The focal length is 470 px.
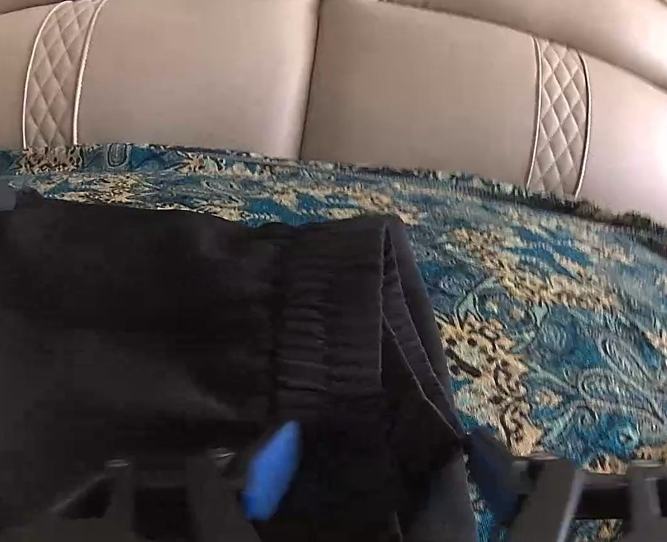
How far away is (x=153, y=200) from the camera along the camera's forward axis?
1.184 ft

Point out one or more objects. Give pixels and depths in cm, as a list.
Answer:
- black pants (91,326): 17.8 cm
- gathered elastic waistband (338,306): 16.5 cm

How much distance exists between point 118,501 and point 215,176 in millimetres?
408

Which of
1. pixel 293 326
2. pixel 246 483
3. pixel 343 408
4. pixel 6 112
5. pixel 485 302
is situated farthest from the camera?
pixel 6 112

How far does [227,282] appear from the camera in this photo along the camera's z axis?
7.26 inches

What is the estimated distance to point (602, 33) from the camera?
0.55 meters

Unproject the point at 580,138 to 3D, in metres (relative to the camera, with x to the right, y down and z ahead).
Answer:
(0.317, -0.183, 0.546)

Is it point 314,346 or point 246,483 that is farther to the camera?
point 314,346

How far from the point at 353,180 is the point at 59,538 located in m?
0.44

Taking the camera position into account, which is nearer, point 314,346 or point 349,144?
point 314,346

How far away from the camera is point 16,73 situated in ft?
1.55

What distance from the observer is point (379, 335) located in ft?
0.51

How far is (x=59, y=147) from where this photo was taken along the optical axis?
1.575 feet

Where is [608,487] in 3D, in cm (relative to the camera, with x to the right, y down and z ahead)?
(5.1, 4.0, 7.0)

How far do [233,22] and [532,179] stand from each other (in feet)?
1.38

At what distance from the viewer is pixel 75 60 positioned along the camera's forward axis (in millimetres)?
481

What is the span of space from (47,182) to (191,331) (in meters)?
0.35

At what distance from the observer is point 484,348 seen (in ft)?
0.77
